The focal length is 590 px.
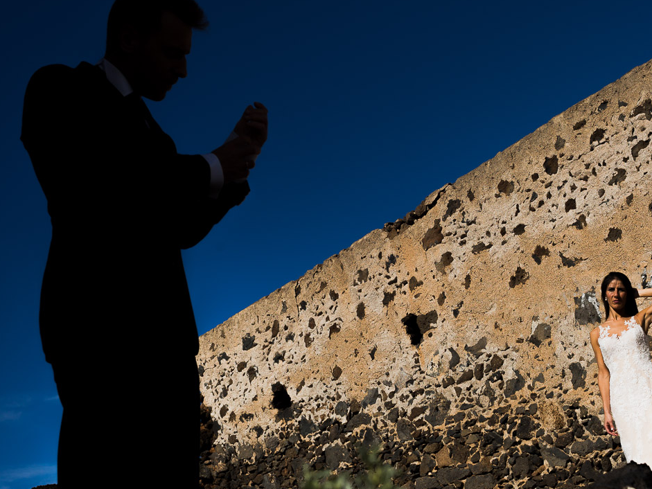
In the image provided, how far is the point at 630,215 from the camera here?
3851 millimetres

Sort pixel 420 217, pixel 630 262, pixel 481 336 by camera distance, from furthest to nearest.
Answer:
pixel 420 217 → pixel 481 336 → pixel 630 262

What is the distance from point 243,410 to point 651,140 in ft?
16.8

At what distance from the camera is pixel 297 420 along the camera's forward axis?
244 inches

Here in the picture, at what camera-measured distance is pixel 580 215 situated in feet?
13.7

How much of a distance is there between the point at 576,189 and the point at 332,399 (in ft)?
10.1

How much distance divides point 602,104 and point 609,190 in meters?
0.68

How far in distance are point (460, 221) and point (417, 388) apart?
1474mm

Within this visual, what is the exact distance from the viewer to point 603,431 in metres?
3.63

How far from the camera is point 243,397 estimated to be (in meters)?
7.02

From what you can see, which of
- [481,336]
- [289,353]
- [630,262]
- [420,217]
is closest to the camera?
[630,262]

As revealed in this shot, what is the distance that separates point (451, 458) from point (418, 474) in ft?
1.19

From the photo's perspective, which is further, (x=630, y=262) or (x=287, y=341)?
(x=287, y=341)

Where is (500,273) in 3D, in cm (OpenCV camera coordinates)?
(138, 23, 461)

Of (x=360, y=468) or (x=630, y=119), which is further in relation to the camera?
(x=360, y=468)

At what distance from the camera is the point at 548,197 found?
441 centimetres

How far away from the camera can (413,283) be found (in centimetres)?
535

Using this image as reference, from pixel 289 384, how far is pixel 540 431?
10.2ft

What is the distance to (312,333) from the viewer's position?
6350 millimetres

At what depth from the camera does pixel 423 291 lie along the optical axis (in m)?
5.25

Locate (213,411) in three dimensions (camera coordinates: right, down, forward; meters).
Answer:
(-1.39, 2.08, 7.42)

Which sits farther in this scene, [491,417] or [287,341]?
[287,341]

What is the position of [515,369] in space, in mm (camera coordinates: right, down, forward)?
(1394, 922, 4290)
